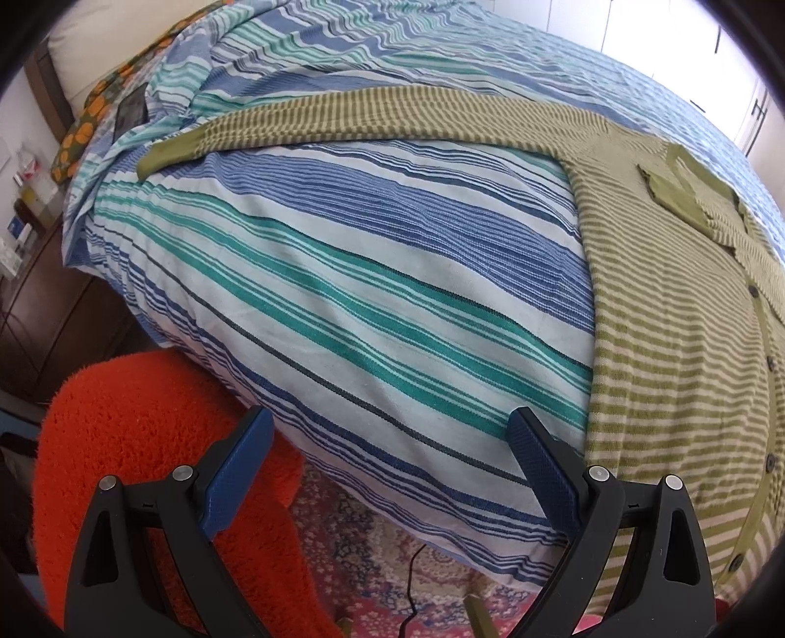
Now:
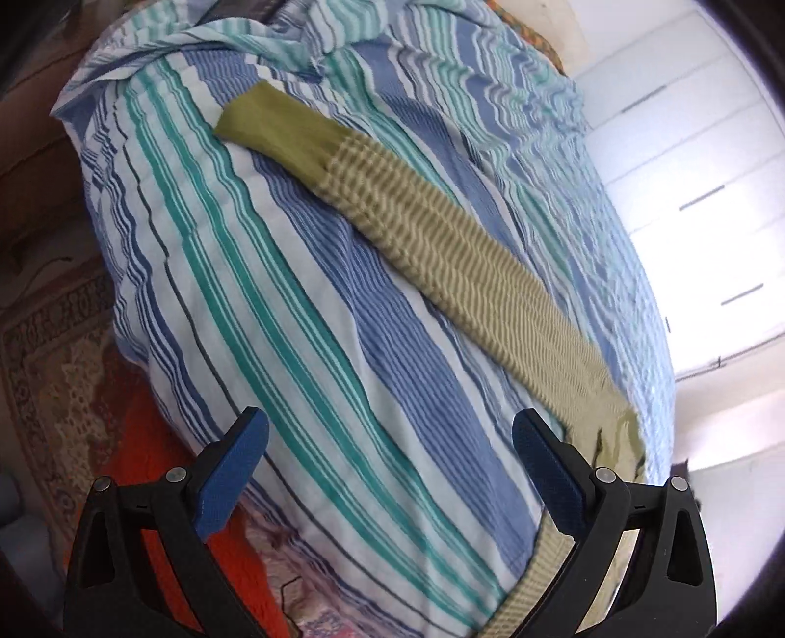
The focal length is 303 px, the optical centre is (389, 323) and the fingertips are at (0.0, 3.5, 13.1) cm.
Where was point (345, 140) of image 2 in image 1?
[207, 127]
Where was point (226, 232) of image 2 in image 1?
[175, 215]
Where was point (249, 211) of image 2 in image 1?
[179, 194]
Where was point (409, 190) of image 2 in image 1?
[258, 114]
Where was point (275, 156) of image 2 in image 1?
[171, 161]
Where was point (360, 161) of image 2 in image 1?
[219, 126]
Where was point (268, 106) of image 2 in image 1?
[160, 150]
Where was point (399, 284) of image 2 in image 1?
[270, 151]
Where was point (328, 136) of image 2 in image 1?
[199, 133]
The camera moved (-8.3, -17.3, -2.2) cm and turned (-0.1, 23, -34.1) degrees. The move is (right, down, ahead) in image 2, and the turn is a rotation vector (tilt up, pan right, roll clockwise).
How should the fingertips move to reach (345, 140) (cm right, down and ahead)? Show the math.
Match in image 1: (207, 127)
Lens distortion: too large to triangulate
Depth by eye: about 18.3 cm
Right of the camera: about -3.1 cm
Down from the camera: about -12.8 cm
Offset = (right, down, depth) - fingertips = (-3.1, -12.8, 18.3) - (0.0, 3.5, 13.1) = (-3.1, -16.3, 5.2) cm
Between the fingers? no
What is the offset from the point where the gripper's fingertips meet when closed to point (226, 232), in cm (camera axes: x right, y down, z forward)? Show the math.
Match in image 1: (175, 215)
Lens distortion: too large to triangulate
Depth by eye: about 13.6 cm
Right of the camera: about -8.5 cm
Down from the camera: about -4.7 cm
Offset = (right, down, depth) - fingertips = (-8.5, -4.7, 13.6) - (0.0, 3.5, 13.1) = (-8.5, -8.2, 0.5) cm
Between the fingers? no
